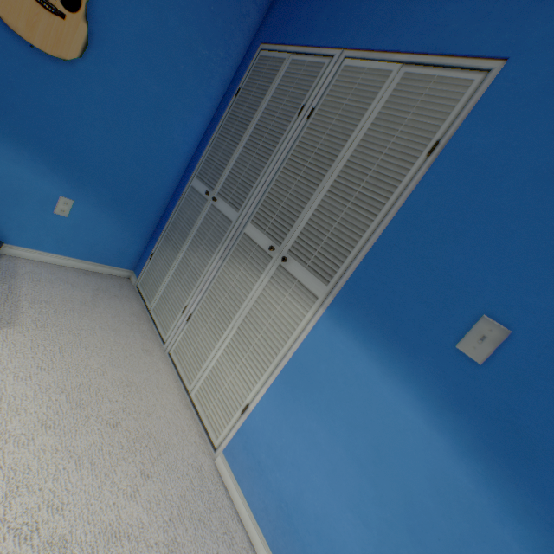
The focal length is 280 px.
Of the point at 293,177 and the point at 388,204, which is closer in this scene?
the point at 388,204

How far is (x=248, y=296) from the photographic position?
1528 millimetres

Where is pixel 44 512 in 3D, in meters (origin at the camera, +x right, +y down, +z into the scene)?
(-0.78, 0.79, 0.93)

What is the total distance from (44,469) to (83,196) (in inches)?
64.3

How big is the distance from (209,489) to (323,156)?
5.56 feet

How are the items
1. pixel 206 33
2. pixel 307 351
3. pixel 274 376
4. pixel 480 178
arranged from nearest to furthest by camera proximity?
pixel 480 178
pixel 307 351
pixel 274 376
pixel 206 33

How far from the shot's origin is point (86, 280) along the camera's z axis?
2107mm

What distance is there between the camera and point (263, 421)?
1.29 meters

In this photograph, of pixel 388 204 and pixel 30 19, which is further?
pixel 30 19

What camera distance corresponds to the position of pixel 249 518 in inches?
48.6

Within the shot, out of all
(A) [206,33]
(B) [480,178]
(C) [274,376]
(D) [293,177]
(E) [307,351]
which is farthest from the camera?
(A) [206,33]

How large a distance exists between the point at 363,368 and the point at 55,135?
2.15 meters

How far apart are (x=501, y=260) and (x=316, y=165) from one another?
2.96 feet

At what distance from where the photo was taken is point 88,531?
0.95m

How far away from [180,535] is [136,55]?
248cm

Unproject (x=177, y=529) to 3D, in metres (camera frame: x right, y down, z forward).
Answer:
(-0.39, 0.99, 1.09)

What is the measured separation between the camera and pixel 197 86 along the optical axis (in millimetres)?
1960

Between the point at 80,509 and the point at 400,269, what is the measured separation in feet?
4.73

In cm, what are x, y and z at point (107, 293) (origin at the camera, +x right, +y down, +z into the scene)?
(-129, 13, 211)

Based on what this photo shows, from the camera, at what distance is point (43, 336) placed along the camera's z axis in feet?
4.89

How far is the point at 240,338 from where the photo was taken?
1501 mm

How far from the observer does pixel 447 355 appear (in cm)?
90

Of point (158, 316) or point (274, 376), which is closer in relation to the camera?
point (274, 376)
